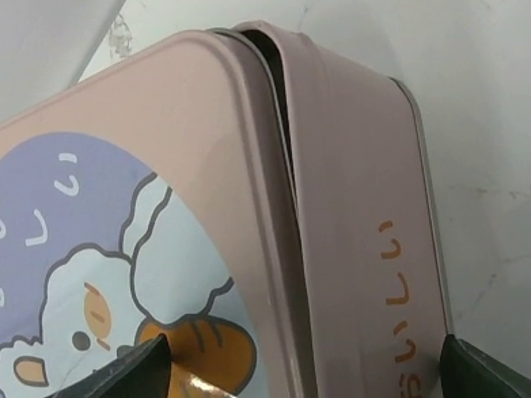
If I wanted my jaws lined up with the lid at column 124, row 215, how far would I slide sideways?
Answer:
My estimate is 4.8cm left.
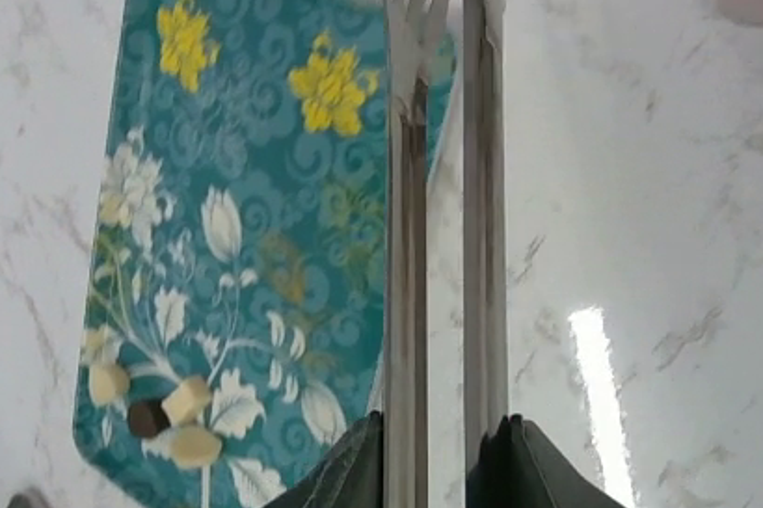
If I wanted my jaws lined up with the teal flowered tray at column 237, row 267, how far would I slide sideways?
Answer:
My estimate is 13.7cm left.
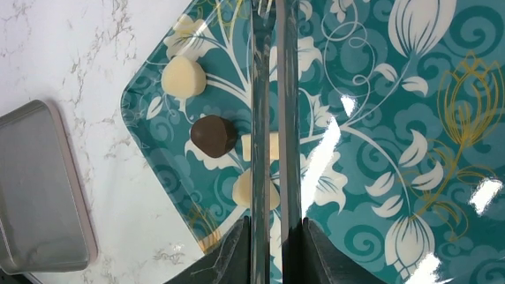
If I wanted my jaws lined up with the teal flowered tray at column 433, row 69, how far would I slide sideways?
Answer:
My estimate is 9.1cm right.
